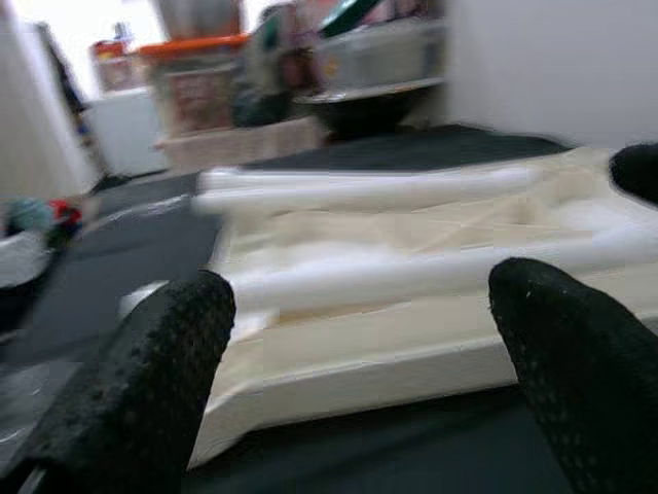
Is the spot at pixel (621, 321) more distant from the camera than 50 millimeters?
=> Yes
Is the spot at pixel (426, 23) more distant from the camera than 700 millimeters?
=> Yes
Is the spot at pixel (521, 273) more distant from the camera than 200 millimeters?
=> No
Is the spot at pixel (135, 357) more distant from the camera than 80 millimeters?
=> No
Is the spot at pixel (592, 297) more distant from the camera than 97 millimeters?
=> No
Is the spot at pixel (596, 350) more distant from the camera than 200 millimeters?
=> No
